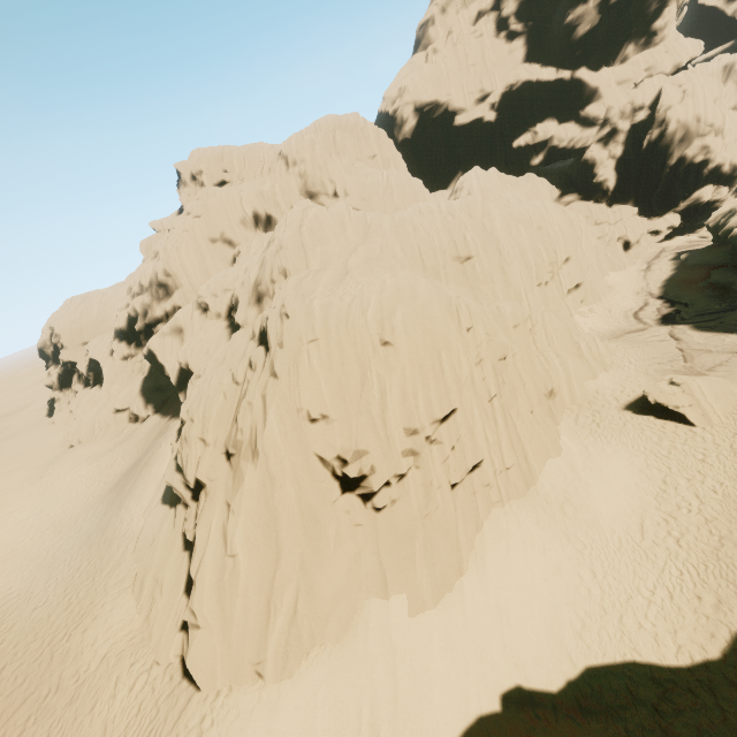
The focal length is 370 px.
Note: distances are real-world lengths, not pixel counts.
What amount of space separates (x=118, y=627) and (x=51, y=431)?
155ft

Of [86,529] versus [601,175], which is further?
[601,175]

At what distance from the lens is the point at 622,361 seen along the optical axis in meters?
25.2

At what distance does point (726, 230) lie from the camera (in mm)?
29188

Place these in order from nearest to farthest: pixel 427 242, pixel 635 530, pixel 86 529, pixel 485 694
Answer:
pixel 485 694 → pixel 635 530 → pixel 86 529 → pixel 427 242

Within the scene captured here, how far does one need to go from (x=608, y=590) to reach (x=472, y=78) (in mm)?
58289

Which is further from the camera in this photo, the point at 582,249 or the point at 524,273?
the point at 582,249

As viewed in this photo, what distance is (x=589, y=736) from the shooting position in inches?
385

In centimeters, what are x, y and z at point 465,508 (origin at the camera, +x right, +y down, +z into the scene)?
(386, 556, 1463)

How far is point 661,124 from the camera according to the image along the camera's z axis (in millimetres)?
39406

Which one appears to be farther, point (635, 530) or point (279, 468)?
point (635, 530)

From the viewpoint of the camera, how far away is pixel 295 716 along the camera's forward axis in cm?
1023

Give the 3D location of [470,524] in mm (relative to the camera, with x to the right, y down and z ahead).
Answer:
(3906, 5981, 14125)

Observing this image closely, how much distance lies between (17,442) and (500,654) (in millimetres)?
61124

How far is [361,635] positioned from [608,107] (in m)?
55.4

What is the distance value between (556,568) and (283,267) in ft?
61.4

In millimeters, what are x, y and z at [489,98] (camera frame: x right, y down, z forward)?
(15846, -35221, 48062)

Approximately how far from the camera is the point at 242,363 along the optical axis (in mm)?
17969

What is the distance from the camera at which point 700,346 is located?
78.5 ft

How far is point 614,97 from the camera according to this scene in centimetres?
4131

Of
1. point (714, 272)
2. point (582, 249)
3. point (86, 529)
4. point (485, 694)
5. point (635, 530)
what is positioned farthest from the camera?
point (582, 249)

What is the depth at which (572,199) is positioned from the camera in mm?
44938

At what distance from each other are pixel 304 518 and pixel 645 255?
4835 centimetres
